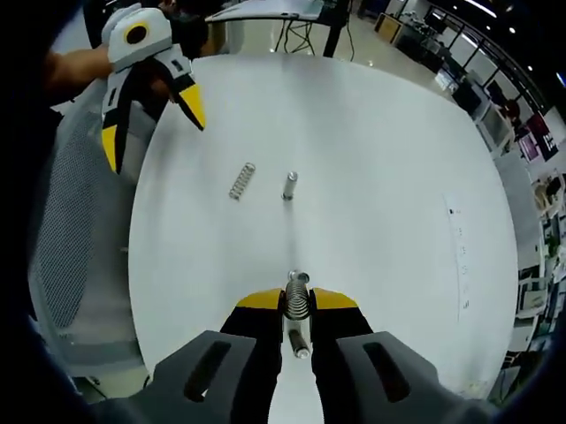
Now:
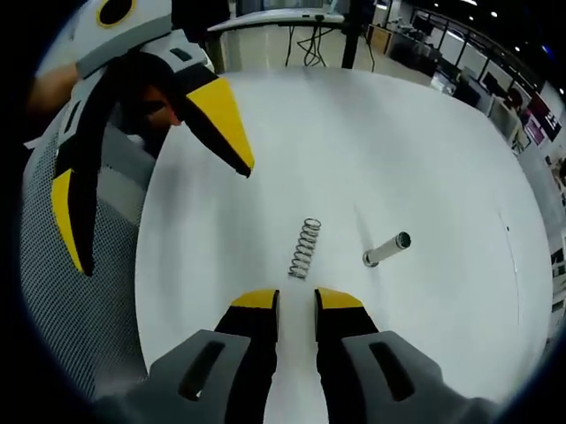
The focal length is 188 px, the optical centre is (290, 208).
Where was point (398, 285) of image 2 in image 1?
[310, 221]
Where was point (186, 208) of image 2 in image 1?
[176, 157]
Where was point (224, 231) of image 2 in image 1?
[198, 172]
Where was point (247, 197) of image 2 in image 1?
[216, 152]
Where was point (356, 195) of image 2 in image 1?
[291, 156]
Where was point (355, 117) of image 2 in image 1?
[312, 100]
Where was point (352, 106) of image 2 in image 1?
[313, 91]
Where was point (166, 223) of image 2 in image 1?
[161, 167]
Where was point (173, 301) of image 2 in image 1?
[159, 217]
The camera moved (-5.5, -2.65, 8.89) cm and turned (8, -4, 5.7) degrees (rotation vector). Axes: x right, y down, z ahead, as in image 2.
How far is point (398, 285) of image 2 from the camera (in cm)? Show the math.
In image 1: (310, 221)
Lens distortion: too large to triangulate
Depth by eye ~ 14.4 cm
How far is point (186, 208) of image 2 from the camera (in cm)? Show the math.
In image 1: (176, 157)
Lens distortion: too large to triangulate
Depth by eye ~ 17.8 cm
